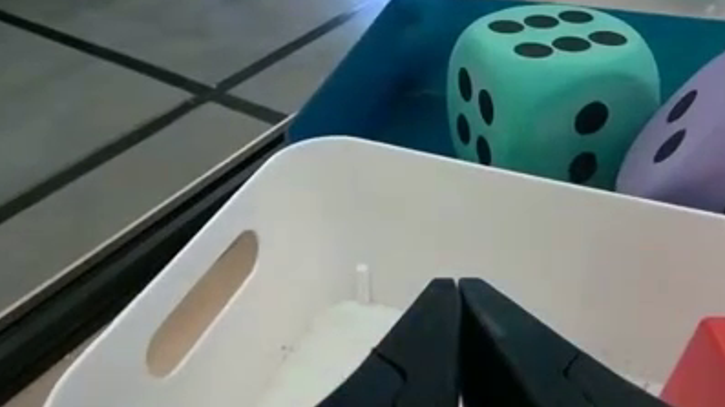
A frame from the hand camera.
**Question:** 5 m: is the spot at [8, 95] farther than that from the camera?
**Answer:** nope

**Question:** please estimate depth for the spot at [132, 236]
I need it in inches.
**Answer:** 11.0 in

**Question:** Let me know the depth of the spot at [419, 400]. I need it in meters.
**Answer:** 0.062 m

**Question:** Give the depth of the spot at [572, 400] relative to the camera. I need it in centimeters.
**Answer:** 6.1 cm

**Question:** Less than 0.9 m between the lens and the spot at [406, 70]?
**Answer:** yep

